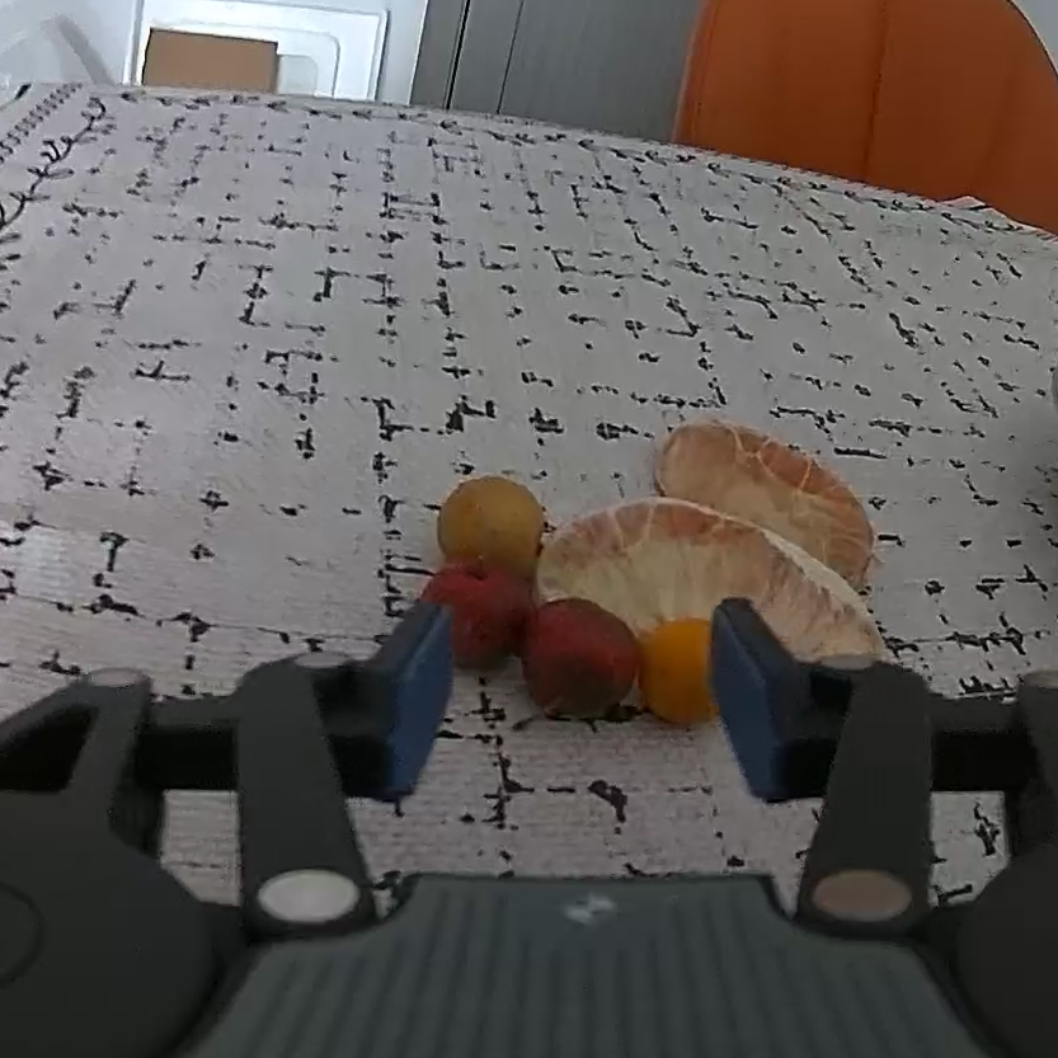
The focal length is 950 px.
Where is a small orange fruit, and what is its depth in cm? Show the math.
Pixel: (681, 669)
Edges: (671, 620), (680, 727)
Size in the image = sqrt((680 - 671)^2 + (727 - 620)^2) = 107 px
True size ≈ 2.4 cm
Depth = focal length * true size / size in the image = 950 * 2.4 / 107 = 21.3 cm
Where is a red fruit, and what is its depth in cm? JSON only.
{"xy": [582, 657], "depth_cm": 18.8}
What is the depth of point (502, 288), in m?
0.344
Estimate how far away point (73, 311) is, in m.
0.273
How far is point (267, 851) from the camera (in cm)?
6.4
